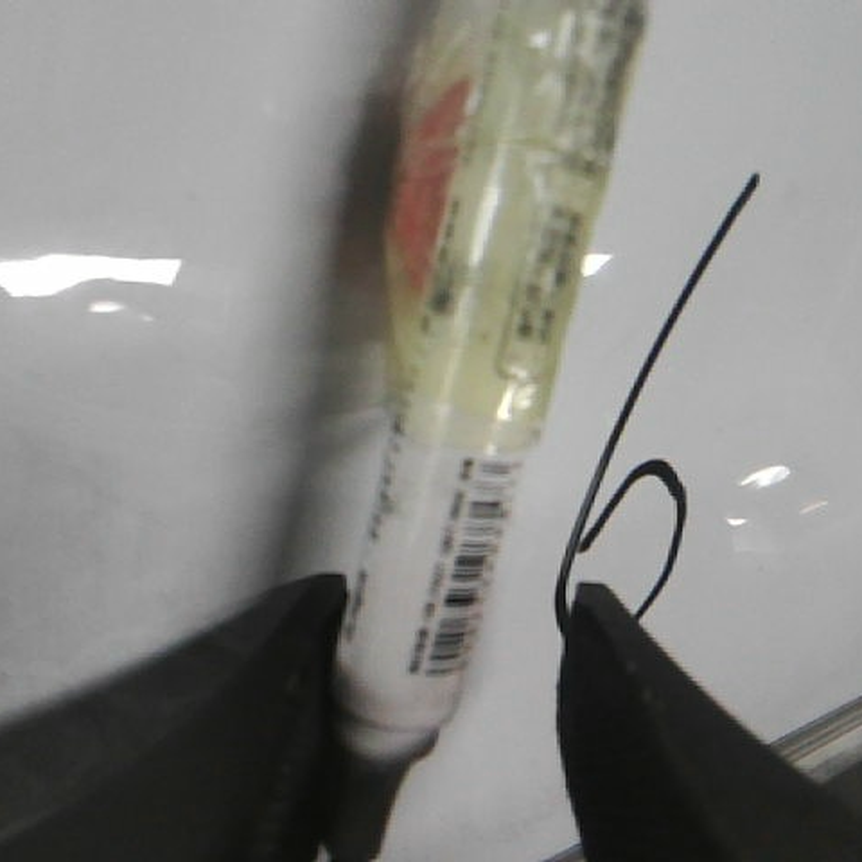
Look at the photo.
(1) how much distance between gripper fingers and the marker at (482, 343)
Tell me briefly.
Solution: Looks like 4.2 centimetres.
